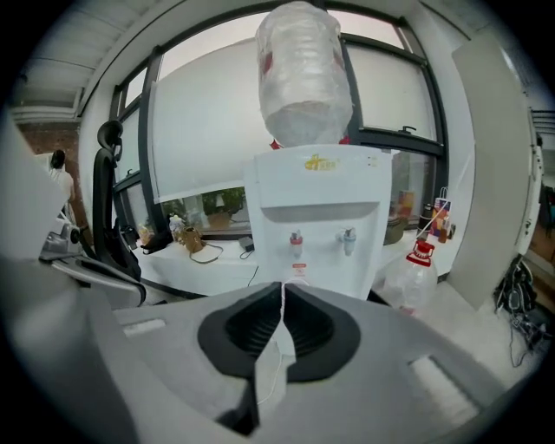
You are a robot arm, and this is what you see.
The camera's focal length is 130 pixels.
- How far apart are the dispenser @ (x=321, y=216) and the spot at pixel (x=240, y=177) in real space, point to point (millimetres)?
= 771
- Estimate the distance that separates the spot at pixel (x=191, y=204) and the spot at pixel (x=186, y=190). I need it in millimetres.
= 159
- Is it the case that the dispenser @ (x=321, y=216) is closer to the camera than the spot at pixel (x=189, y=125)?
= Yep
- Which is at less depth: the spot at pixel (x=240, y=177) or the spot at pixel (x=311, y=144)?
= spot at pixel (x=311, y=144)
- Need depth of the spot at pixel (x=251, y=234) from the camera. I need it in millimetres.
= 952
